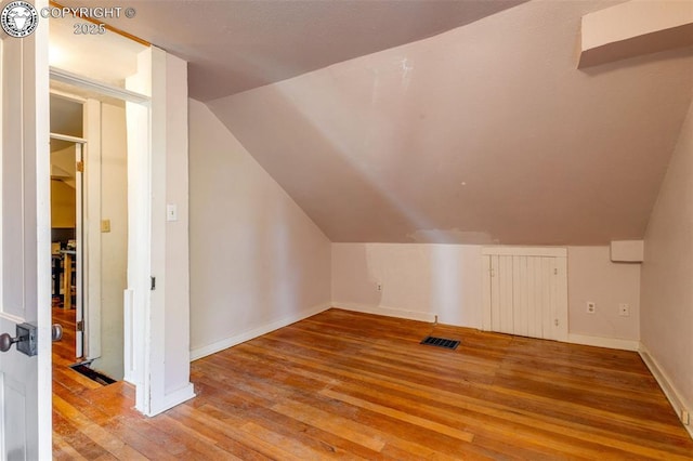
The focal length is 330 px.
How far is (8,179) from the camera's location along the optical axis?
3.28 feet

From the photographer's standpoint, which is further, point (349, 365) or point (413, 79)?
point (349, 365)

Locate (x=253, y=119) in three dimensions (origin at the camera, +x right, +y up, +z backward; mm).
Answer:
(-838, 1005, -3008)

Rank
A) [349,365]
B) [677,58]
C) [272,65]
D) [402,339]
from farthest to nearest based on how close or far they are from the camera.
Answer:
[402,339], [349,365], [272,65], [677,58]

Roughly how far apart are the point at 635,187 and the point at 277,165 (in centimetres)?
307

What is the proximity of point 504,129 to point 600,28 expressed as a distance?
30.6 inches

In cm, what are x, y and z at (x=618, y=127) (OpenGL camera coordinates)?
(175, 67, -214)

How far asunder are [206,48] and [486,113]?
1907mm

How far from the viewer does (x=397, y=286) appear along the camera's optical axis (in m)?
4.17

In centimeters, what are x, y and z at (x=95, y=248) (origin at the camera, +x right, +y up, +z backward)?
(-222, -16, -294)

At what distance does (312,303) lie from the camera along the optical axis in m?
4.31

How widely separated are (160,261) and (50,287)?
4.28 ft

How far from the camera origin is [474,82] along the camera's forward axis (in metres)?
2.16

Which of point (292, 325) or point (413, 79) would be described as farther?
point (292, 325)

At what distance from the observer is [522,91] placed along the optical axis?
6.96 ft

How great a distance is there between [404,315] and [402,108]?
2.56 m

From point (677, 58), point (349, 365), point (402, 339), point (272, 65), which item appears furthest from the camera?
point (402, 339)

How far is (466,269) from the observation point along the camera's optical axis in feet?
12.3

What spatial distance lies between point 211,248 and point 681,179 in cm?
350

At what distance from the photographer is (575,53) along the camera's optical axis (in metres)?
1.85

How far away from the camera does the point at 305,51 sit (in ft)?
7.04

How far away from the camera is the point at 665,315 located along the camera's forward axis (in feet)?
7.73

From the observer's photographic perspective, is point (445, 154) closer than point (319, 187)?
Yes
